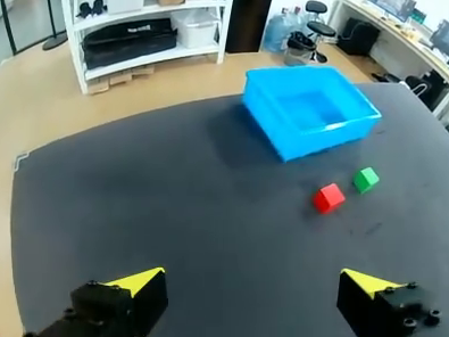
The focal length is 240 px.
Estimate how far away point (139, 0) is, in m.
1.009
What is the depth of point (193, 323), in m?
0.228
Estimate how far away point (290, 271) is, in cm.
28.4
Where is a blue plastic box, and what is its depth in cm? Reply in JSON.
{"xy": [307, 108], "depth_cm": 47.0}
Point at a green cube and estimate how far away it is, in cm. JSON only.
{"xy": [366, 179], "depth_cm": 36.5}
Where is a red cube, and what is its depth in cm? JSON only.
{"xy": [327, 197], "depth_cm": 32.7}
